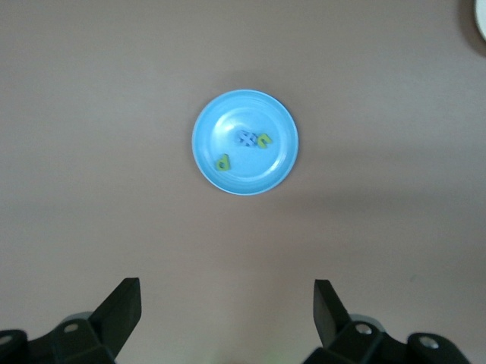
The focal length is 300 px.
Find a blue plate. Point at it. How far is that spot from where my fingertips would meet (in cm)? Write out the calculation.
Where the fingertips would meet: pixel (226, 296), depth ≈ 16.4 cm
Blue plate: pixel (245, 138), depth ≈ 57.3 cm
Forward = object depth - fingertip depth = 57.3 - 16.4 = 40.9 cm
Right of the fingertips ≈ 1.1 cm
Down from the fingertips ≈ -15.3 cm
Distance = √(forward² + right² + down²) = √(40.9² + 1.1² + (-15.3)²) = 43.7 cm
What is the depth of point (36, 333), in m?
0.674
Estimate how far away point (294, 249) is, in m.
0.621
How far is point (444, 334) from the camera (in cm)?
65.3
